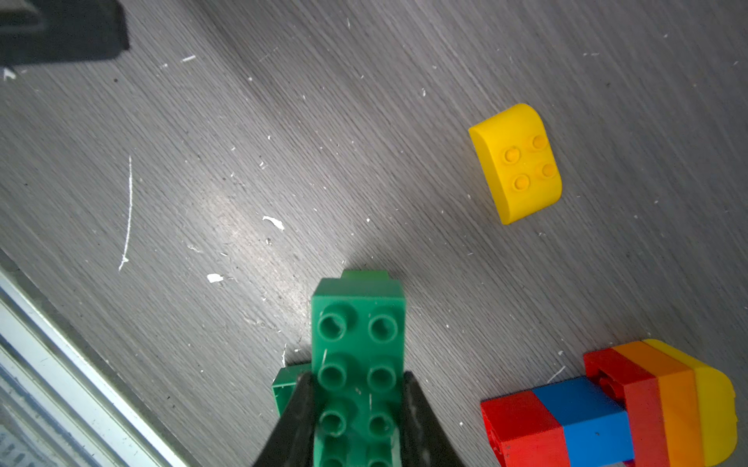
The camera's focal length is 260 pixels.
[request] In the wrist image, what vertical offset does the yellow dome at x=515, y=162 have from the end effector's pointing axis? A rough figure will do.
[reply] Up: 57 mm
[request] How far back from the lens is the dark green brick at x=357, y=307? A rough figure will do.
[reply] 82 mm
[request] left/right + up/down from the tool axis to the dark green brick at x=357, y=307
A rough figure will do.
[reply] Left: 2 mm, up: 32 mm
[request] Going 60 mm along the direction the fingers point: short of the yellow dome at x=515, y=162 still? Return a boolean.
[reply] True
